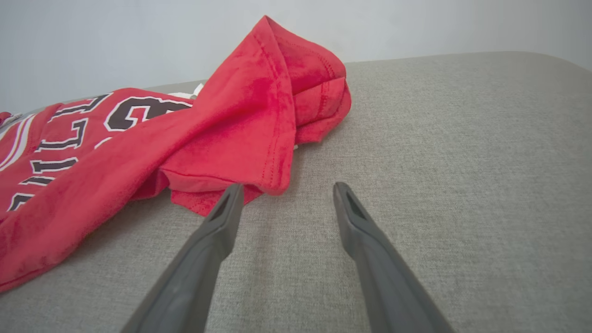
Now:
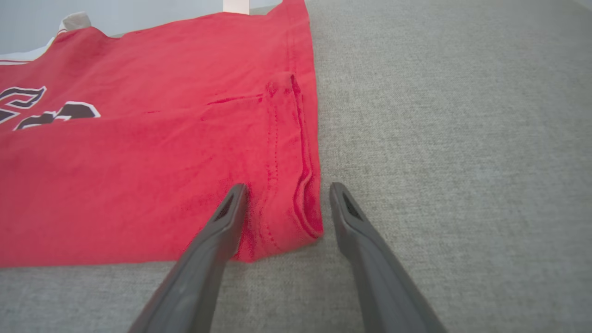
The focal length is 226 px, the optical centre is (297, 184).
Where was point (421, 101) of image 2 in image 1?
[464, 131]
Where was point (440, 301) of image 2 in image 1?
[496, 247]
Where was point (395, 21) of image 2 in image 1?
[435, 79]
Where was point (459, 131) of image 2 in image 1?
[494, 150]
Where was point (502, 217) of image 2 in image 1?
[530, 201]
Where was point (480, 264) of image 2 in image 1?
[519, 227]
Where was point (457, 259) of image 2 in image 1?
[503, 224]
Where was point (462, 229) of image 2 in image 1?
[504, 207]
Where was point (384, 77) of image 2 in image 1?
[435, 115]
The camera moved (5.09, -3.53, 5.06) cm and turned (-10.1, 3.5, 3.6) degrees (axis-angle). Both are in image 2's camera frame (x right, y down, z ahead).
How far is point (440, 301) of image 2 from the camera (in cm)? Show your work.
In image 1: (496, 247)
Lens distortion: too large to triangulate
Estimated depth ≈ 7.8 cm
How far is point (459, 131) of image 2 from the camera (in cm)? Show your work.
In image 1: (494, 150)
Lens distortion: small
With the camera's turn undone = (494, 150) rotated by (10.1, -3.5, -3.6) degrees = (476, 98)
Shift in y = 98 - 131 = -33 px
Pixels from centre = 98 - 184 = -86 px
Depth = (focal length * move down - pixels from centre * move ahead) / shift = (226 * (-3.53) - (-86) * 5.06) / (-33) = (-797.78 - (-435.16)) / (-33) = -362.62 / (-33) = 11.0 cm
